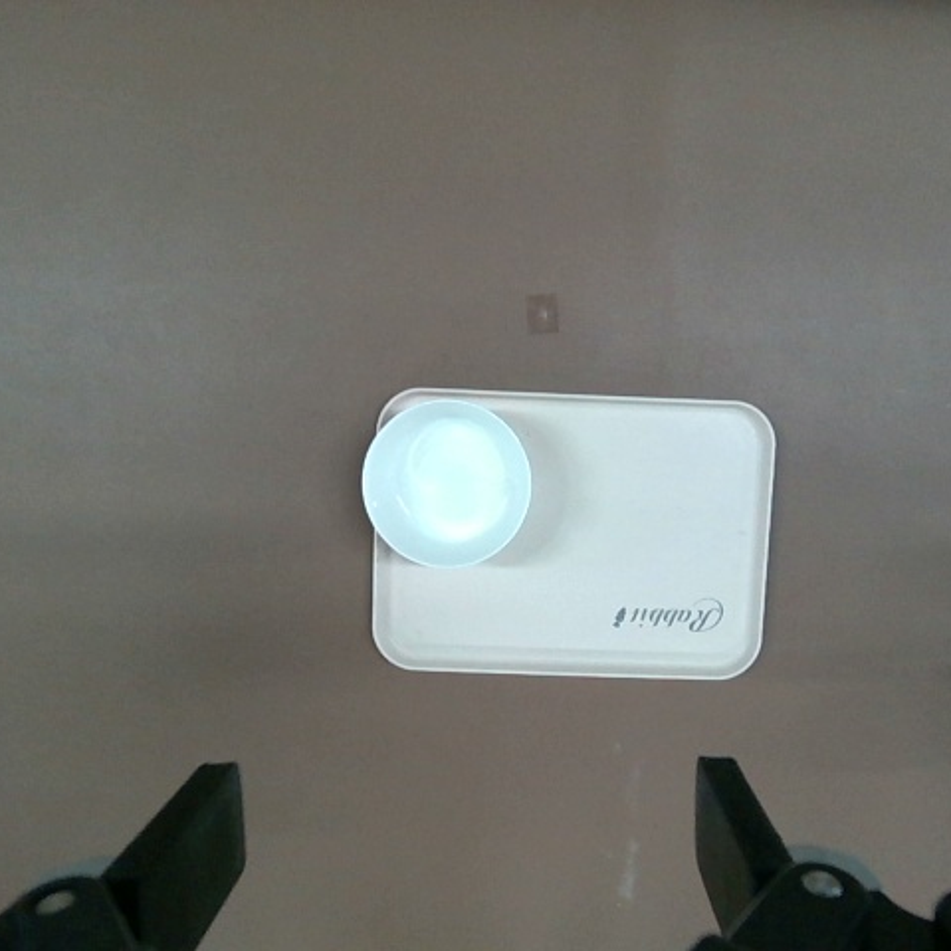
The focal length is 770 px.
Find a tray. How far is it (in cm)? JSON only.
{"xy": [631, 573], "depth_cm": 60.5}
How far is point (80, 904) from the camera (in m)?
0.103
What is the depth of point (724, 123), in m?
0.577
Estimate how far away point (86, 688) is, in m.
0.604
